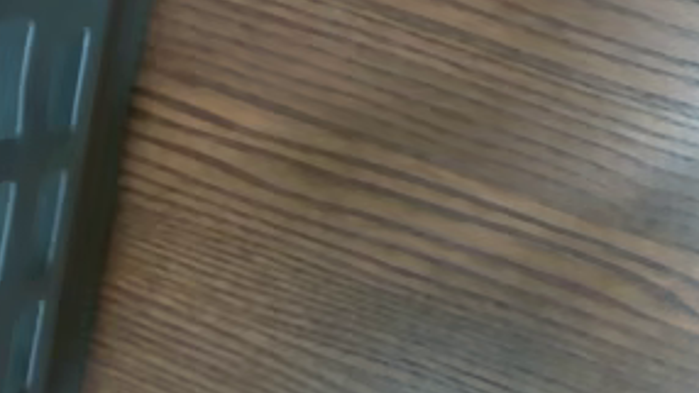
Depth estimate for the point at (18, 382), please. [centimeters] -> 23.2 centimeters
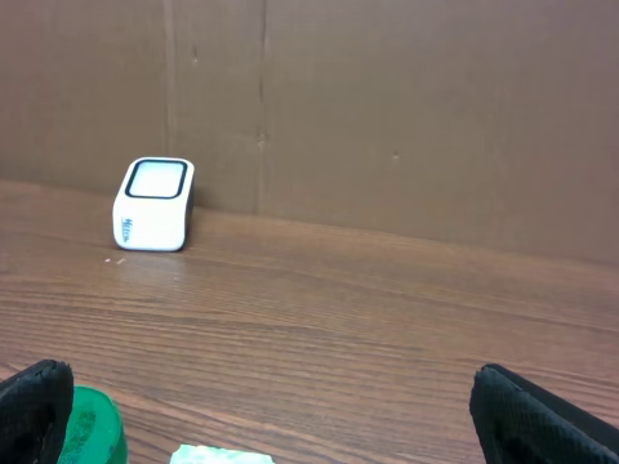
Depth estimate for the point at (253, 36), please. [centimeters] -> 55.0 centimeters
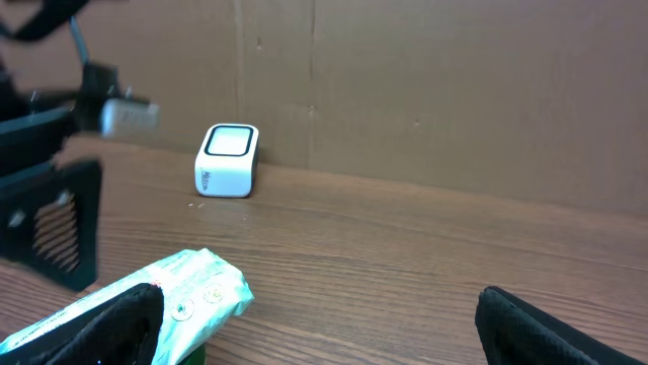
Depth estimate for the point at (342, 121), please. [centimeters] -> 60.4 centimeters
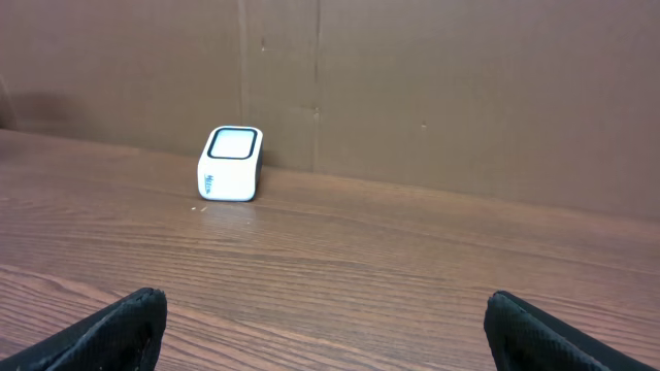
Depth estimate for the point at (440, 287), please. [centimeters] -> 38.0 centimeters
